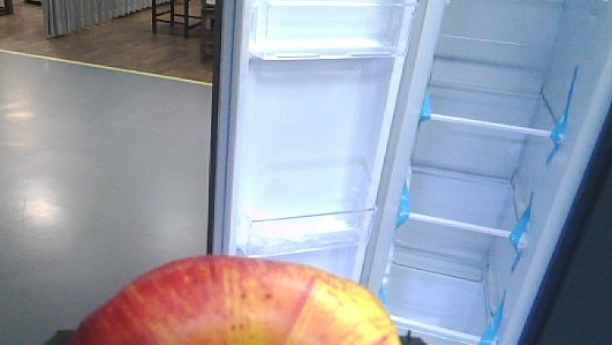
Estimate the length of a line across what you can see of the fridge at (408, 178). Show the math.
Actual size ≈ 73.8 cm
Endpoints: (211, 173), (581, 184)
Size in the image = √((581 - 211)² + (184 - 173)²) = 370 px
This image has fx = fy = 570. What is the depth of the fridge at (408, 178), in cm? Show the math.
Depth = focal length · actual size / size in the image = 570 · 73.8 / 370 = 113.7 cm
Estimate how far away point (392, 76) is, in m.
1.046
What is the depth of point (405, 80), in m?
1.067
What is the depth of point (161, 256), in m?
2.336
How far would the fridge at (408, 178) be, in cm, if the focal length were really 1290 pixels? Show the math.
Depth = focal length · actual size / size in the image = 1290 · 73.8 / 370 = 257.3 cm
